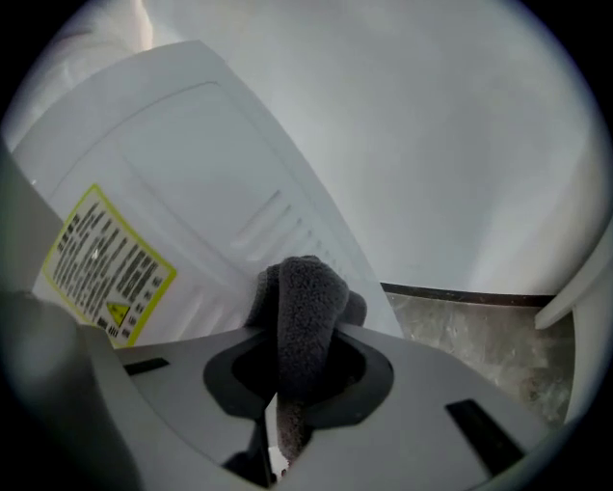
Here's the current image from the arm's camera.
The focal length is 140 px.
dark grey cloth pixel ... 306,316
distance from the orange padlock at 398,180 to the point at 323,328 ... not in view
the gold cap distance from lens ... no gold cap in view
